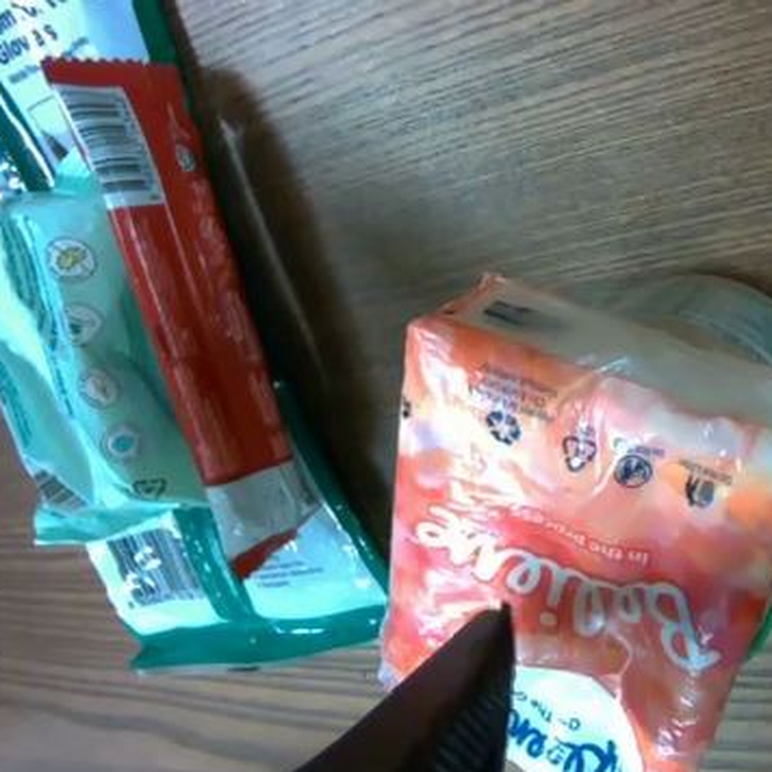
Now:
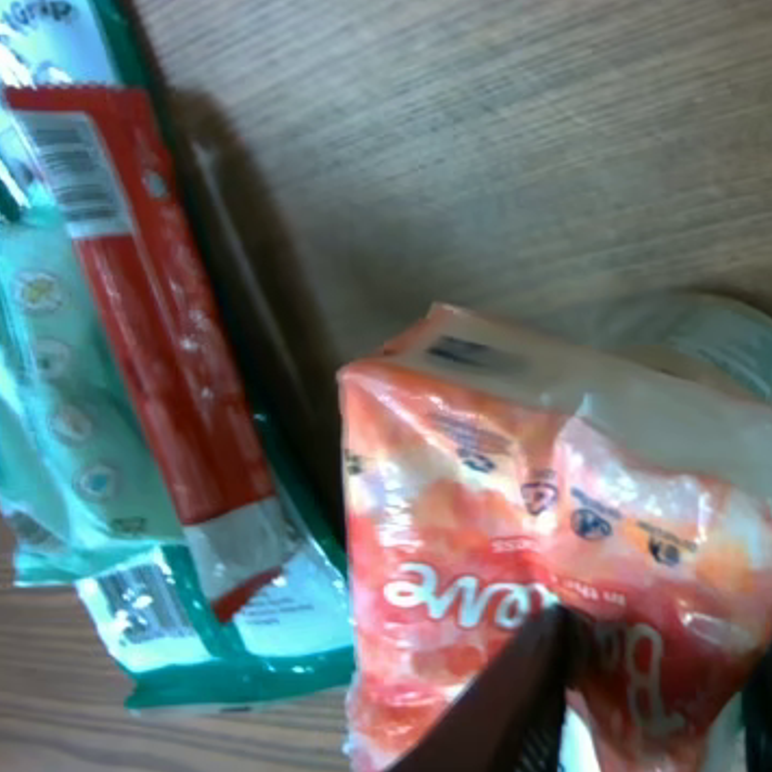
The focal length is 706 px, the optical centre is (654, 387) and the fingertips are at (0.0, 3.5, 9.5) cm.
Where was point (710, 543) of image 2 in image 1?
[744, 475]
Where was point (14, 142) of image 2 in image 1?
[49, 114]
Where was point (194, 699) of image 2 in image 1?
[200, 659]
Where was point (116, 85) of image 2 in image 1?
[150, 63]
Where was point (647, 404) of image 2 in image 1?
[680, 362]
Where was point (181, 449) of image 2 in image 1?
[205, 413]
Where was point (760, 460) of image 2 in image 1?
out of view
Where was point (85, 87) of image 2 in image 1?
[121, 64]
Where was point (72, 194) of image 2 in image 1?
[109, 165]
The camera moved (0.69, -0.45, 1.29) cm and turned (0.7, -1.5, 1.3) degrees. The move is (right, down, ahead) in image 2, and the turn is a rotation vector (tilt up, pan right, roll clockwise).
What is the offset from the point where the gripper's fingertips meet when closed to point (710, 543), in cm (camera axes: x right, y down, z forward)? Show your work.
Same point in image 1: (744, 475)
Lens distortion: small
With the camera's turn undone = (744, 475) rotated by (-0.7, 1.5, -1.3) degrees = (765, 482)
Shift in y = 482 − 543 = -61 px
Pixels from centre = 482 − 387 = 95 px
Depth = (focal length × move down − pixels from centre × move ahead) / shift = (706 × (-0.45) − 95 × 1.29) / (-61) = (-317.7 − 122.55) / (-61) = -440.25 / (-61) = 7.2 cm
Right of the camera = (x − centre x) × depth / focal length = (710 − 654) × 7.2 / 706 = 0.6 cm
Down from the camera = (y − centre y) × depth / focal length = (543 − 387) × 7.2 / 706 = 1.6 cm
From the fingertips = (right, down, depth) − fingertips = (0.6, 1.6, 7.2) − (0.0, 3.5, 9.5) = (0.6, -1.9, -2.3) cm
Is that point where the fingertips would close? no
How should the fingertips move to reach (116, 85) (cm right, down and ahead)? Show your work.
Same point in image 1: (150, 63)
Lens distortion: small
With the camera's turn undone = (150, 63) rotated by (-0.7, 1.5, -1.3) degrees = (173, 90)
Shift in x = 173 − 116 = 57 px
Pixels from centre = 173 − 654 = -481 px
Depth = (focal length × move right − pixels from centre × move ahead) / shift = (706 × 0.69 − (-481) × 1.29) / 57 = (487.14 − (-620.49)) / 57 = 1107.63 / 57 = 19.4 cm
Right of the camera ≈ -15.0 cm
Down from the camera ≈ -8.5 cm
From the fingertips = (right, down, depth) − fingertips = (-15.0, -8.5, 19.4) − (0.0, 3.5, 9.5) = (-15.0, -12.0, 9.9) cm
Is that point where the fingertips would close? no
